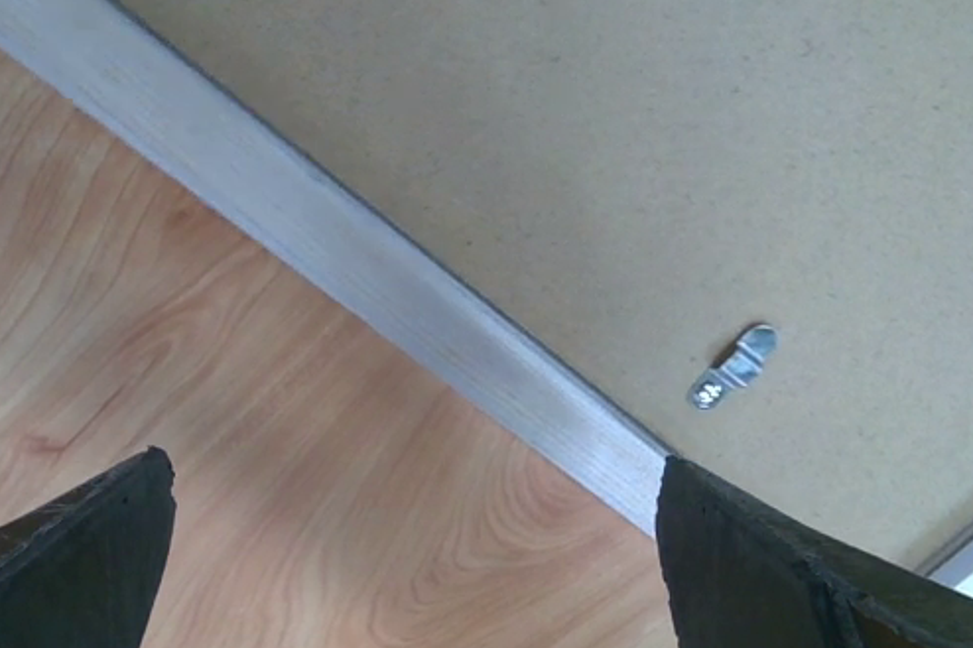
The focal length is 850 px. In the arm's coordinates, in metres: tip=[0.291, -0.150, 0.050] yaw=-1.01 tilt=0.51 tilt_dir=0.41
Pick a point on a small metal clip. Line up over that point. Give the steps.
Small metal clip: pixel (737, 371)
Going straight down, the gripper lands at: (397, 382)
Offset right in the picture ≈ 0.072 m
Offset up in the picture ≈ 0.006 m
Picture right, in the arm's axes = (cos(yaw), sin(yaw)) = (cos(-1.01), sin(-1.01)) = (0.532, -0.847)
Picture up, in the arm's axes = (-sin(yaw), cos(yaw)) = (0.847, 0.532)
Move = offset right × picture right + offset up × picture up = 0.072 × (0.532, -0.847) + 0.006 × (0.847, 0.532) = (0.043, -0.058) m
Goal = tip + move = (0.291, -0.150) + (0.043, -0.058) = (0.334, -0.208) m
Length of the move = √(0.043² + (-0.058)²) = 0.072 m
Already lined up (within 0.02 m)? 0.072 ≥ 0.02, so no
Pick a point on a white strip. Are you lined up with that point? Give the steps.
White strip: pixel (117, 71)
Going straight down, the gripper lands at: (397, 382)
Offset right in the picture ≈ -0.048 m
Offset up in the picture ≈ 0.065 m
Picture right, in the arm's axes = (cos(yaw), sin(yaw)) = (cos(-1.01), sin(-1.01)) = (0.532, -0.847)
Picture up, in the arm's axes = (-sin(yaw), cos(yaw)) = (0.847, 0.532)
Move = offset right × picture right + offset up × picture up = -0.048 × (0.532, -0.847) + 0.065 × (0.847, 0.532) = (0.030, 0.075) m
Goal = tip + move = (0.291, -0.150) + (0.030, 0.075) = (0.321, -0.075) m
Length of the move = √(0.030² + 0.075²) = 0.081 m
Lined up (within 0.02 m)? 0.081 ≥ 0.02, so no
